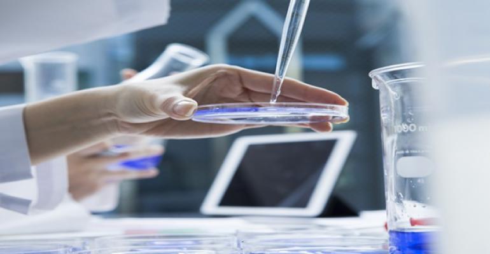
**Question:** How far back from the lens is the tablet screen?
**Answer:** Roughly 1.41 m.

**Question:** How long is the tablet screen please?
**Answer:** That's around 0.21 m.

